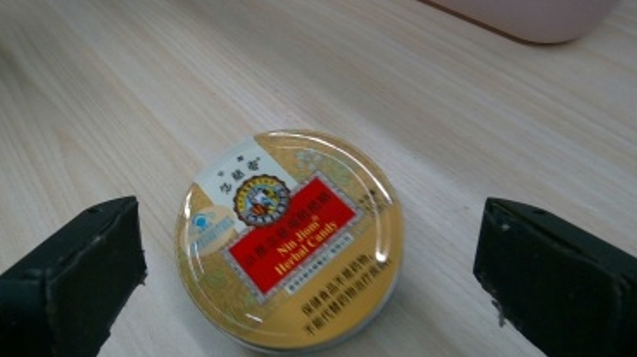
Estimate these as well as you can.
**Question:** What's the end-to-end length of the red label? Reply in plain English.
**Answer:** About 3.6 cm.

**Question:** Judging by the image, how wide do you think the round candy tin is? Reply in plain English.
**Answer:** About 6.8 cm across.

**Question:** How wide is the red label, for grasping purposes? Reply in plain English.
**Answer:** I'd say 1.4 cm.

